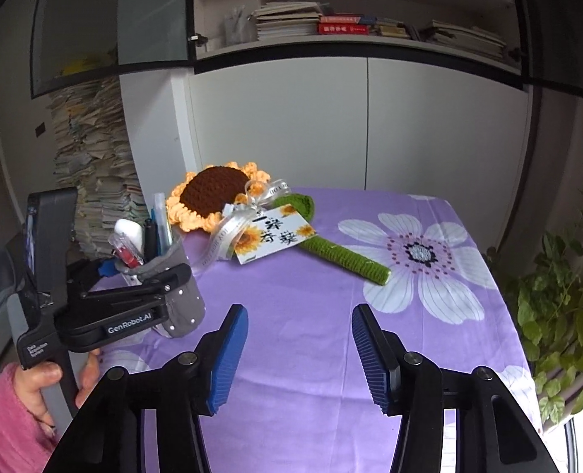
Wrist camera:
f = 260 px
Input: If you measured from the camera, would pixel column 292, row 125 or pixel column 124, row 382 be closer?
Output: Pixel column 124, row 382
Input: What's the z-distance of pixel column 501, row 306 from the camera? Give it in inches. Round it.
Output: 9 inches
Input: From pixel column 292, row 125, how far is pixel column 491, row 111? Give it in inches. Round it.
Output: 23 inches
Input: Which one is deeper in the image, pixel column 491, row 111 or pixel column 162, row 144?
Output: Pixel column 162, row 144
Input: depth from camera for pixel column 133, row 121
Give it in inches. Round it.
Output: 26 inches
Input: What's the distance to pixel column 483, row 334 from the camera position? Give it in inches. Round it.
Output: 8 inches
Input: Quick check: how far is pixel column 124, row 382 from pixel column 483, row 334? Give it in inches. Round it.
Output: 12 inches
